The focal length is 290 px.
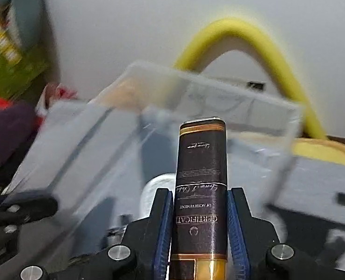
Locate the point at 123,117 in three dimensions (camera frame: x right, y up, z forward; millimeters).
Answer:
(-55, 26, 322)

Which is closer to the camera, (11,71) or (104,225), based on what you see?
(104,225)

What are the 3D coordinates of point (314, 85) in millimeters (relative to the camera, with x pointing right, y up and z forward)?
(539, 209, 991)

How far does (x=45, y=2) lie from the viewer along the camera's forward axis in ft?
3.89

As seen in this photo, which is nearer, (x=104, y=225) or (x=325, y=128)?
(x=104, y=225)

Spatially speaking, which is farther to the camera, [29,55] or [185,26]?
[29,55]

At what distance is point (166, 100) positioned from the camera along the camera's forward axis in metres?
0.28

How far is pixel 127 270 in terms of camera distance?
76 mm

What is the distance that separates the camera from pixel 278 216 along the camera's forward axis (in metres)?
0.22

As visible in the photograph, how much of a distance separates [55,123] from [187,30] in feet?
2.78

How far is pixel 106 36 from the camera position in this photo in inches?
47.44

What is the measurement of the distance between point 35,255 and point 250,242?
22.5 centimetres

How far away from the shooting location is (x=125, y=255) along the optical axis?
0.08m

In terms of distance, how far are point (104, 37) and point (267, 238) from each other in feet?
4.19

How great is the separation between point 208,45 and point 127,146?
0.81 meters

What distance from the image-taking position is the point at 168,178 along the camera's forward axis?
22.3cm

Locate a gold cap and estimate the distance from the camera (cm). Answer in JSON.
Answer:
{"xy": [210, 273], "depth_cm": 9.5}

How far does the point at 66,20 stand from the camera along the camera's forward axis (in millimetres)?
1220

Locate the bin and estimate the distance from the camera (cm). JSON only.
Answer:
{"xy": [154, 97], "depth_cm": 28.7}
